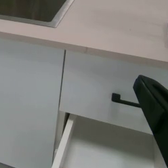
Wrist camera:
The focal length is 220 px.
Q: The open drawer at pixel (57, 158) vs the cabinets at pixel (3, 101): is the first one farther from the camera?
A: No
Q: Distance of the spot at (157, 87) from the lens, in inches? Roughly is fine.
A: Around 5 in.
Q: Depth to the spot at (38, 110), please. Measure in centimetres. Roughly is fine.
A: I'd estimate 66 cm.
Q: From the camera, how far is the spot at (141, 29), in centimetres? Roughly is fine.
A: About 62 cm from the camera.
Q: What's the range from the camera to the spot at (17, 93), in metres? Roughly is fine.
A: Close to 0.64 m.
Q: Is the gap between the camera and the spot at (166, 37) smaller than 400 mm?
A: No
